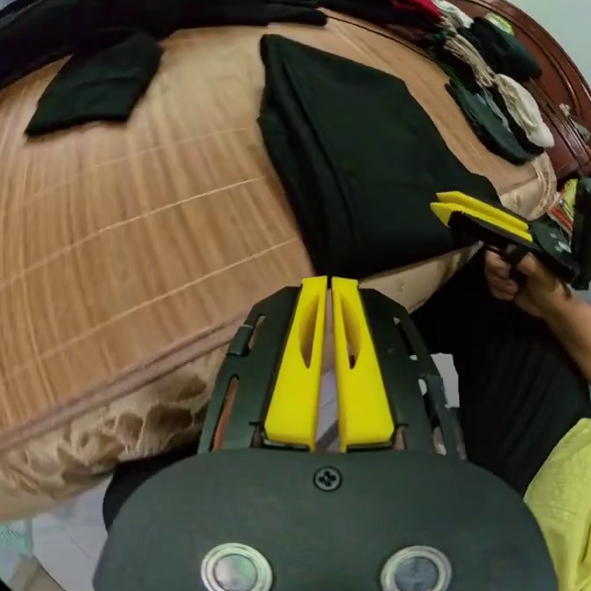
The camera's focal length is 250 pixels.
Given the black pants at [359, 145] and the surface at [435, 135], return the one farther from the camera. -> surface at [435, 135]
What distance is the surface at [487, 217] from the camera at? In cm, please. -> 18.1
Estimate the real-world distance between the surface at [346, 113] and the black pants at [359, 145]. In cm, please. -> 5.1
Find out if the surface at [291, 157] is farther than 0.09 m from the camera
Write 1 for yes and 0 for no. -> 1
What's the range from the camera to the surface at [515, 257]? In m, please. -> 0.173
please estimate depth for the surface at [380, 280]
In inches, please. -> 9.3
